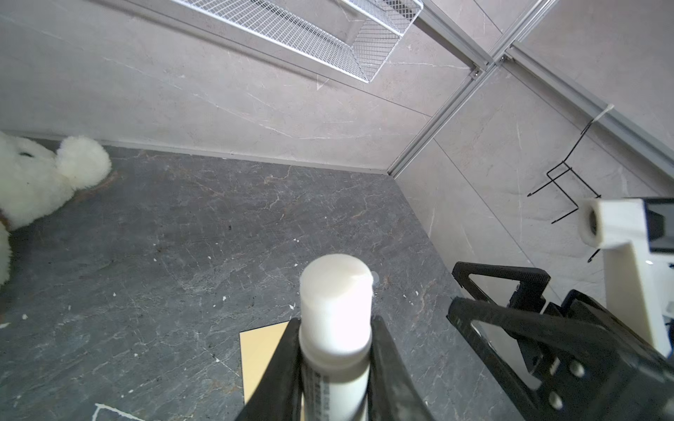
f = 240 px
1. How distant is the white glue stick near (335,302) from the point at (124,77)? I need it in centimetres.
About 50.8 centimetres.
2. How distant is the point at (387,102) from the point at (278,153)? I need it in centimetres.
About 32.2 centimetres.
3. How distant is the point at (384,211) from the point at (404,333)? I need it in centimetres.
About 32.2 centimetres.
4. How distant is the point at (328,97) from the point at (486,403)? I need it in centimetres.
About 71.9 centimetres.
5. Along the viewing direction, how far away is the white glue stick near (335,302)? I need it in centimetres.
About 6.6 centimetres.
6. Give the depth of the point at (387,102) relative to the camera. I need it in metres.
About 0.647 metres.
